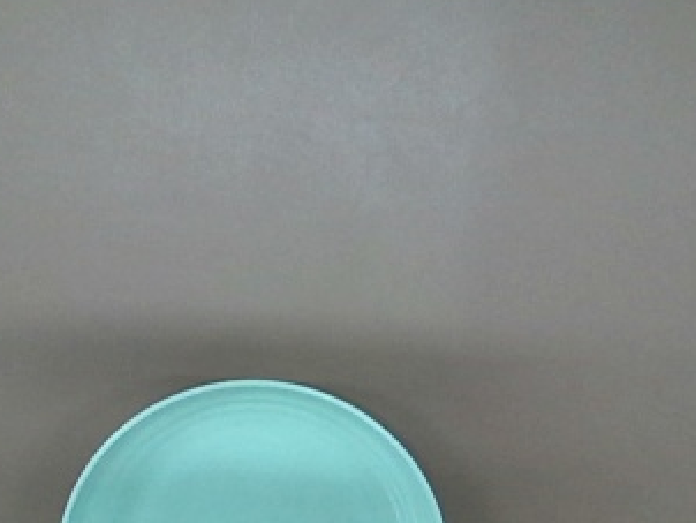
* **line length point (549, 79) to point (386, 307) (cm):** 14.2
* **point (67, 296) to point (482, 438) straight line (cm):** 22.8
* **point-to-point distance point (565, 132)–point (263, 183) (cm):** 15.5
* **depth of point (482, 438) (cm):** 47.0
